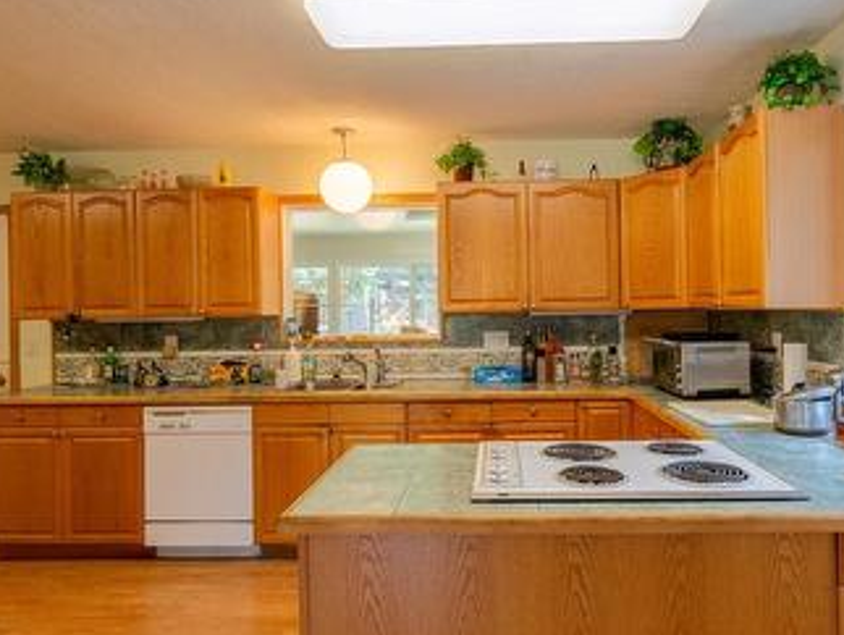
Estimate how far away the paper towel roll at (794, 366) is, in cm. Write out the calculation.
Endpoints: (788, 341), (788, 391)
Physical size ~ 21.7 cm
Apparent size = 391 - 341 = 50 px
Focal length ~ 650 px
Depth = focal length * physical size / apparent size = 650 * 21.7 / 50 = 282.1 cm
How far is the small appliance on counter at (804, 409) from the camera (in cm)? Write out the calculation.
Endpoints: (774, 409), (835, 409)
Physical size ~ 21.5 cm
Apparent size = 835 - 774 = 61 px
Depth = focal length * physical size / apparent size = 650 * 21.5 / 61 = 229.1 cm
